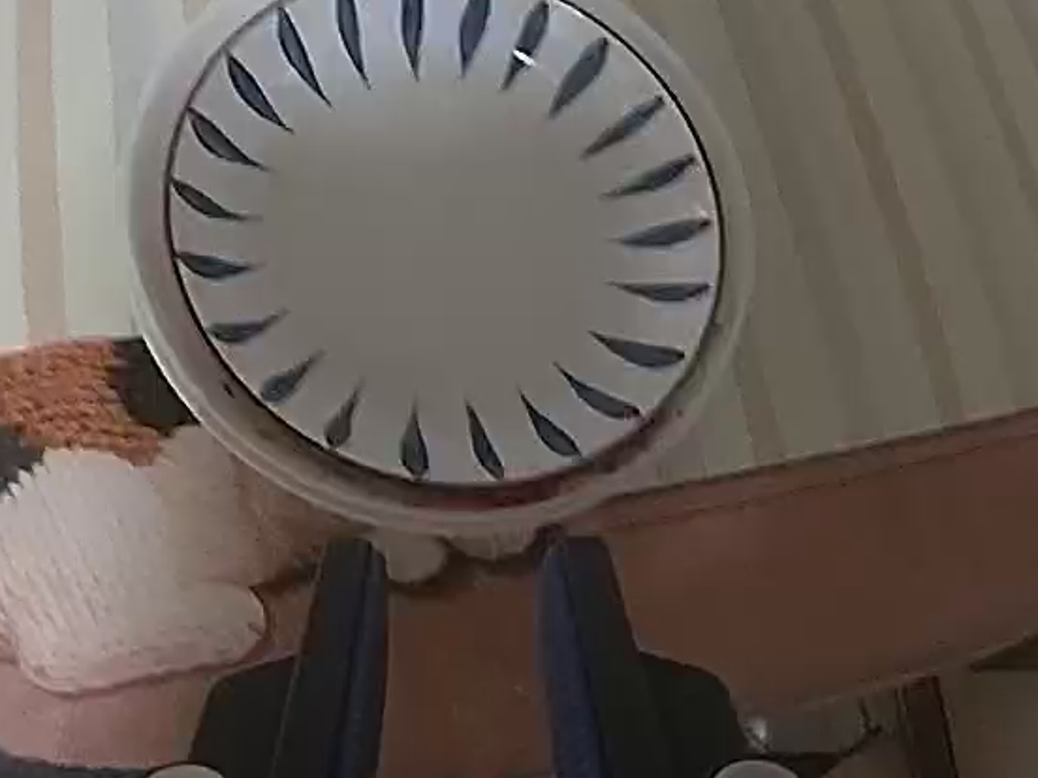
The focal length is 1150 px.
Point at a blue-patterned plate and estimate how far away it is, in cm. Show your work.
Location: (439, 209)
Opposite edges: (134, 226), (739, 226)
Span in pixels = 739 - 134 = 605 px
Real span: about 19.1 cm
Depth = focal length * real span / span in pixels = 1150 * 19.1 / 605 = 36.3 cm
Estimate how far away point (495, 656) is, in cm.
34.3
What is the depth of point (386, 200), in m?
0.376
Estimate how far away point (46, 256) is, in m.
0.363
